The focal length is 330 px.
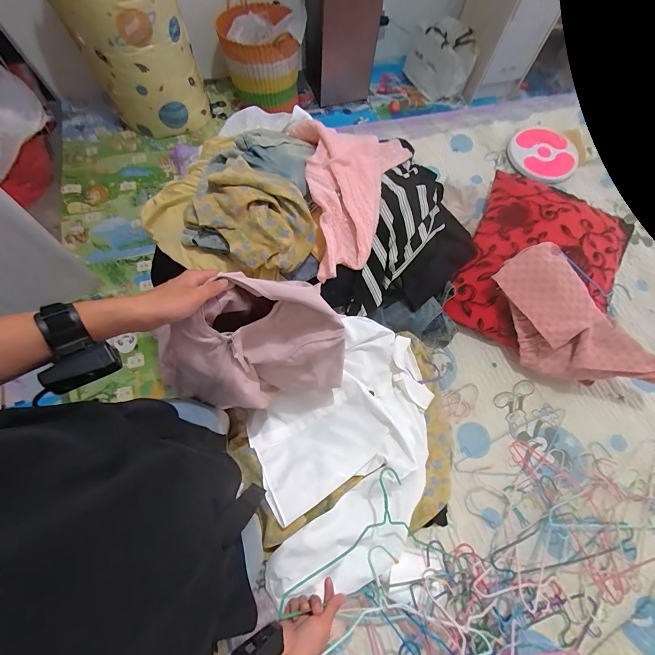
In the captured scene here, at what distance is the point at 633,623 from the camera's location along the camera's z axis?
732 mm

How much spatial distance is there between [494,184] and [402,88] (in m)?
1.21

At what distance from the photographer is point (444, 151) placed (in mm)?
1219

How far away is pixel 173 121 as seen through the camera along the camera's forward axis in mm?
1646

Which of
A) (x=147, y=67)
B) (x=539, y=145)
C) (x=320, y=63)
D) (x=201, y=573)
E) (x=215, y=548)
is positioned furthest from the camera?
(x=320, y=63)

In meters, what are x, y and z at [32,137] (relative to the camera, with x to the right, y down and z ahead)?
(-1.246, -0.803, 1.387)

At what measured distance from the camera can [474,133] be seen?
1.24m

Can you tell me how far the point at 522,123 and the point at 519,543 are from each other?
4.626 ft

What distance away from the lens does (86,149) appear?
169.3cm

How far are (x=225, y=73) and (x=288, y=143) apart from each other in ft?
4.57

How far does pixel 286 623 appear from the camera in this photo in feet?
1.66

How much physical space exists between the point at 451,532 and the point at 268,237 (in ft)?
2.68

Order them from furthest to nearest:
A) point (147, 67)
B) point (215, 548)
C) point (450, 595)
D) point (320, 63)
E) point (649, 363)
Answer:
point (320, 63)
point (147, 67)
point (649, 363)
point (450, 595)
point (215, 548)

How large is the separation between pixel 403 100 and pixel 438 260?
1483mm

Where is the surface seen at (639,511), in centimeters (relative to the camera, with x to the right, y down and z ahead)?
(78.9, 46.6, 83.1)

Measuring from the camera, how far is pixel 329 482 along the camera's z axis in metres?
0.71

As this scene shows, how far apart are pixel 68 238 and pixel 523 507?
1.98 metres

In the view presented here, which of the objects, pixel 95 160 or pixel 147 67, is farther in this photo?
pixel 95 160

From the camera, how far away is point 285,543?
69.8cm

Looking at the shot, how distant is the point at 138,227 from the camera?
59.69 inches

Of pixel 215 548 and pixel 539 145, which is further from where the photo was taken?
pixel 539 145

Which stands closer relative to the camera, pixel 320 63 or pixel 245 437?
pixel 245 437

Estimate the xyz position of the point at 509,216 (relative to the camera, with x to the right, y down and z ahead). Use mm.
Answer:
(560, -343, 1012)
